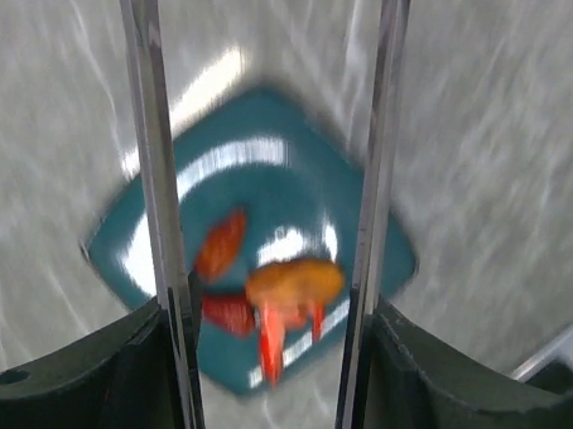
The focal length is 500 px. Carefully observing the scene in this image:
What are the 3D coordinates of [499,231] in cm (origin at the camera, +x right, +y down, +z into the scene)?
(15.5, 1.3, 35.7)

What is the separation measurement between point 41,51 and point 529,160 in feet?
1.11

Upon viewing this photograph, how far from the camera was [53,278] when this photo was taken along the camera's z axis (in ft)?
1.19

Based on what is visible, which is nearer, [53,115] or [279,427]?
[53,115]

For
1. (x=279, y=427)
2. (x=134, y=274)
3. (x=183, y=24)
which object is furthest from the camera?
(x=279, y=427)

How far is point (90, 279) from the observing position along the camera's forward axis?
0.36m

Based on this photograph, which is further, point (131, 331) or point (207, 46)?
point (207, 46)

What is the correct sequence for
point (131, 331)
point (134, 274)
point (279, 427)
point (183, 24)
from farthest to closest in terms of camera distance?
point (279, 427), point (134, 274), point (183, 24), point (131, 331)

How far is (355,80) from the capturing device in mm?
330

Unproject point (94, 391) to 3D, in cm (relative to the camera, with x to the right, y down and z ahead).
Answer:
(-2.8, 2.6, 7.2)

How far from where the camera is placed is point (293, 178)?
0.33 m

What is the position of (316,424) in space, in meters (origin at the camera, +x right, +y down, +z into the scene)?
(0.024, 0.172, 0.397)

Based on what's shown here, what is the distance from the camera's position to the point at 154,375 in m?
0.10

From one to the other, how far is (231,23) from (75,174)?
0.15 meters

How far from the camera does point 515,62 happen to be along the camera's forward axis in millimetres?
328

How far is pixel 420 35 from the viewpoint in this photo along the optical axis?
323 mm

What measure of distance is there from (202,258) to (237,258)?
0.081ft

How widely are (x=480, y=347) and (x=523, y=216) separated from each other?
4.27 inches

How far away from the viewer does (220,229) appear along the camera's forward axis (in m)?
0.34

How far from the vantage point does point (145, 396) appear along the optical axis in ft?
0.31

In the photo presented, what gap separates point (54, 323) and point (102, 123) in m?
0.16

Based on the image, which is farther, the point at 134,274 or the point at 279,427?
the point at 279,427

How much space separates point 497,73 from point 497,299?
16.5cm
